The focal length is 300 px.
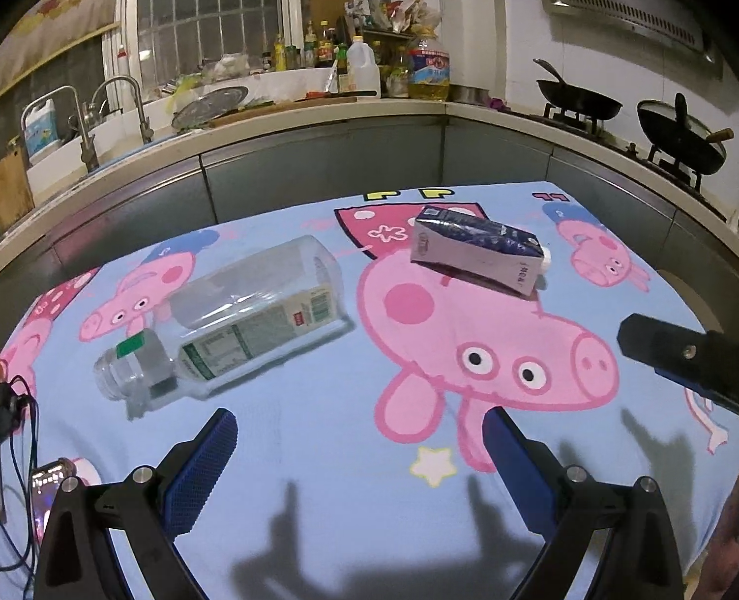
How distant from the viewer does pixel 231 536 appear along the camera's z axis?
0.12 metres

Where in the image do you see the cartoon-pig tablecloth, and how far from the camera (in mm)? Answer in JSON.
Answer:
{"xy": [342, 477], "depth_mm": 153}

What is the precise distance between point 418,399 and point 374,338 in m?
0.06

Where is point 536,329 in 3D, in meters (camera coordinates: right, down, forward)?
(0.146, 0.023, 0.234)

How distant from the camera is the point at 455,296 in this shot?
0.864 ft

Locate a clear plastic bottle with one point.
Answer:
[229, 321]

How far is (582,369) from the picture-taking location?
0.20m

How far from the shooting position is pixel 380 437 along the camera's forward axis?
0.566 ft

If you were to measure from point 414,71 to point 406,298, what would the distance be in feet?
3.63

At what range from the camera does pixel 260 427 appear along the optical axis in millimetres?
175

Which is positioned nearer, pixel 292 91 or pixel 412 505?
pixel 412 505

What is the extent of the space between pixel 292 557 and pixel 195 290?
182 mm

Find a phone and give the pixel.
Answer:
[48,492]

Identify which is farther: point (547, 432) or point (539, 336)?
point (539, 336)

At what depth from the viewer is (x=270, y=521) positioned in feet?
0.43

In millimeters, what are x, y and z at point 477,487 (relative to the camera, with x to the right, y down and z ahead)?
(66, 109, 146)

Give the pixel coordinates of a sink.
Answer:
(92,129)

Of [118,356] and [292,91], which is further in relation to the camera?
[292,91]

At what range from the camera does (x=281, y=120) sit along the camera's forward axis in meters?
0.57

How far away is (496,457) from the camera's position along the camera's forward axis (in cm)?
9.4
